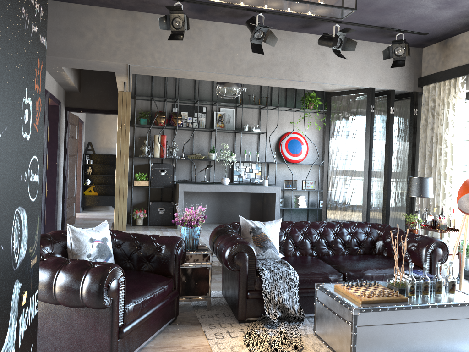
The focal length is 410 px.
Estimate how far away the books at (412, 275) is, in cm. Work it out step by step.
Opposite edges: (389, 281), (429, 277)
True size: about 36.0 cm
Apparent size = sqrt((429 - 389)^2 + (281 - 277)^2) = 40 px
Distance = focal length * true size / apparent size = 410 * 36.0 / 40 = 369.0 cm
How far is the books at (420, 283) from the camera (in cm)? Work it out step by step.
Opposite edges: (391, 280), (430, 282)
True size: about 35.5 cm
Apparent size = sqrt((430 - 391)^2 + (282 - 280)^2) = 39 px
Distance = focal length * true size / apparent size = 410 * 35.5 / 39 = 373.2 cm
